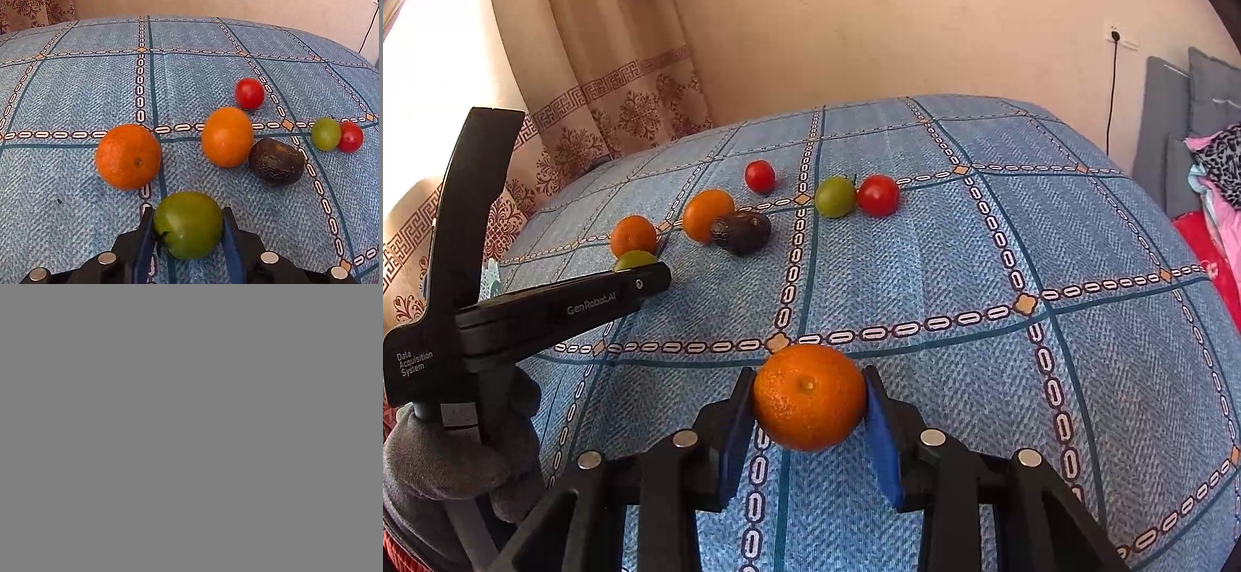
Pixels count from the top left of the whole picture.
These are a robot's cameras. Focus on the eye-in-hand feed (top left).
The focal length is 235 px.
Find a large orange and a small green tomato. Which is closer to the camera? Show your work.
Large orange: pixel (128, 156), depth ~ 12.1 cm
Small green tomato: pixel (325, 133), depth ~ 16.7 cm
Depths: 12.1 < 16.7
Answer: large orange
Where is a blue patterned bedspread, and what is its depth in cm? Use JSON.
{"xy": [44, 195], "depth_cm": 12.8}
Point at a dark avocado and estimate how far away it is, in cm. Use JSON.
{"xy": [276, 162], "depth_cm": 13.5}
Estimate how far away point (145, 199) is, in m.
0.14
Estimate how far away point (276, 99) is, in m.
0.21
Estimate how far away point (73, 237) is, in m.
0.12
